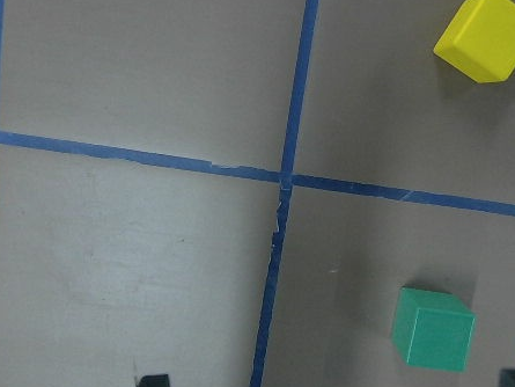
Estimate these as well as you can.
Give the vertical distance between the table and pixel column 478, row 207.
Its height is 0.0 centimetres.

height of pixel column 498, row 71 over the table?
It's 5.0 centimetres up.

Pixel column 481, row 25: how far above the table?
Its height is 4.9 centimetres.

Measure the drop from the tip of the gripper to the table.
I'd estimate 29.4 centimetres.

